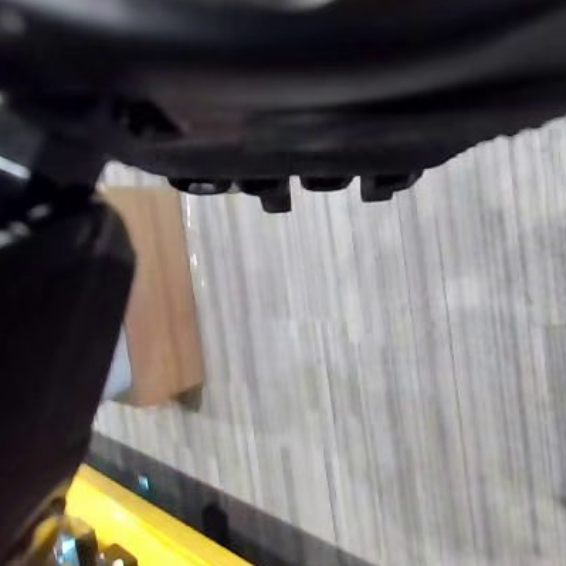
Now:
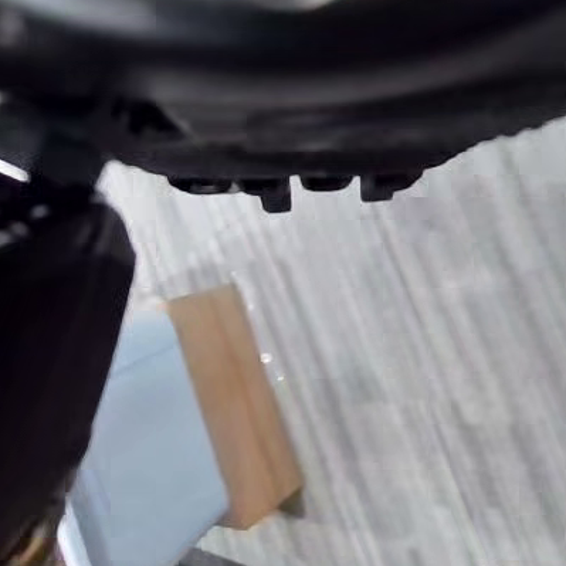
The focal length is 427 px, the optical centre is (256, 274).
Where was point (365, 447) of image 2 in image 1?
[263, 355]
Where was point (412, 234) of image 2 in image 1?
hidden
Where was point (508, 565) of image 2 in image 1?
[355, 463]
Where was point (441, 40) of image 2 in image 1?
on the gripper
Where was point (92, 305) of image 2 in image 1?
on the gripper
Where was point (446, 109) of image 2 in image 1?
on the gripper
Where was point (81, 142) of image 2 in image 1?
on the gripper
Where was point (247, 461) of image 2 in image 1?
[157, 351]
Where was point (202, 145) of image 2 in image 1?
on the gripper
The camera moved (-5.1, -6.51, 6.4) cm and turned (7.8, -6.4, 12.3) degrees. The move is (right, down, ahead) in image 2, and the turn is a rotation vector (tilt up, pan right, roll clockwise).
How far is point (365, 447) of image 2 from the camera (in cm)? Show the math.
In image 1: (263, 355)
Lens distortion: small
Without the rotation = (263, 355) rotated by (-7.8, 6.4, -12.3) degrees = (336, 409)
Shift in y = 409 - 447 = -38 px
Pixels from centre = 409 - 274 = 135 px
Depth = (focal length · move down - pixels from centre · move ahead) / shift = (427 · (-6.51) - 135 · 6.4) / (-38) = (-2779.77 - 864) / (-38) = -3643.77 / (-38) = 95.9 cm
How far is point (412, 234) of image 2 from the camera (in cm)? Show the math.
In image 1: hidden, so can't triangulate
Depth ≈ 75.6 cm
